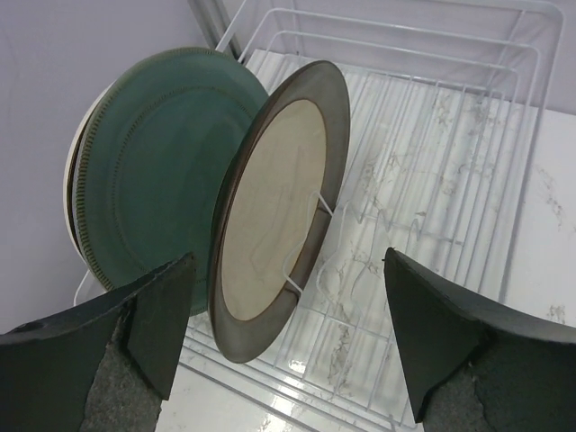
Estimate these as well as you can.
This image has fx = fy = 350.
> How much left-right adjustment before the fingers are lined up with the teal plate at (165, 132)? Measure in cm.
left: 9.4cm
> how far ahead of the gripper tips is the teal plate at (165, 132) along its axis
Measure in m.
0.135m
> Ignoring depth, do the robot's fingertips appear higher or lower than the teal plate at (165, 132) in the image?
lower
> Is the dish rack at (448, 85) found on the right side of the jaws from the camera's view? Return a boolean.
true
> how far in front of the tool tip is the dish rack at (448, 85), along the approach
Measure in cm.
31.7cm
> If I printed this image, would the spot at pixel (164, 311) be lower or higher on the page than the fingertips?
lower
